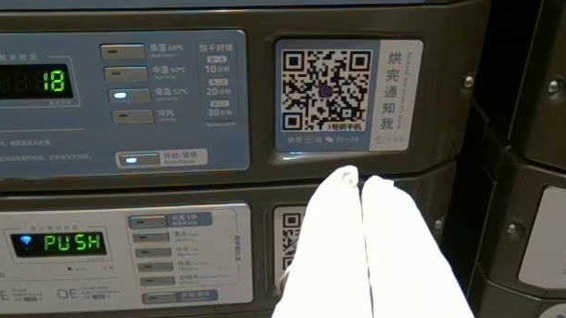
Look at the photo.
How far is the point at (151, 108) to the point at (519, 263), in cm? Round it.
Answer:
34 cm
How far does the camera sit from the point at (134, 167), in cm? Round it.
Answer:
44 cm
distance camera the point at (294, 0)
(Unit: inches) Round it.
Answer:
15 in
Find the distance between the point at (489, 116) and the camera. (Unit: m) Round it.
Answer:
0.51 m
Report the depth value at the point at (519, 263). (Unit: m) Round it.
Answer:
0.53 m
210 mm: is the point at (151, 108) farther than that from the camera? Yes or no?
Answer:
yes
